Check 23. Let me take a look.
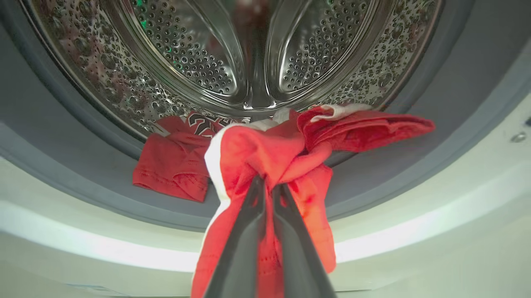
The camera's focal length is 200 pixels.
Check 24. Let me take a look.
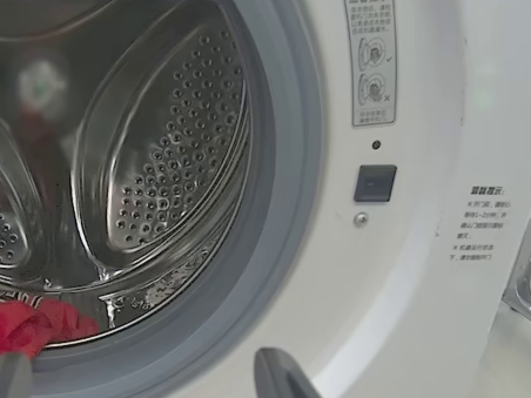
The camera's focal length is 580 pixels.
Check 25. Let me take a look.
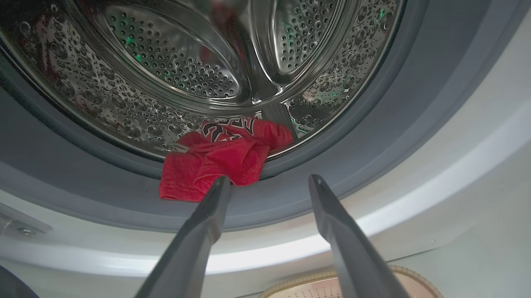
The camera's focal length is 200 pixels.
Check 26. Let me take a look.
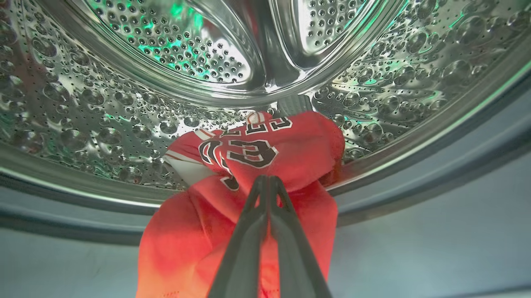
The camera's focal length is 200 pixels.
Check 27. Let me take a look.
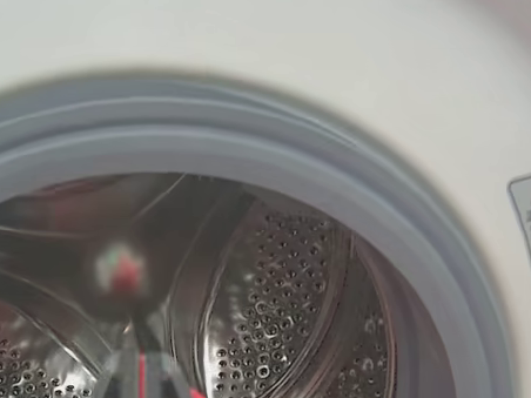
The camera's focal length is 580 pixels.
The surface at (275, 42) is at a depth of 208 mm.
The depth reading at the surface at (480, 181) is 237 mm.
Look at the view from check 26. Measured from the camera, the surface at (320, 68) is 342 mm away.
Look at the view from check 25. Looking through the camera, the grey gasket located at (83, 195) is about 157 mm away.
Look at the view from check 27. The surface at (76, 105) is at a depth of 189 mm.
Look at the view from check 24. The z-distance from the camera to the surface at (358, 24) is 320 mm.
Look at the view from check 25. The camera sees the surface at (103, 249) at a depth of 202 mm.
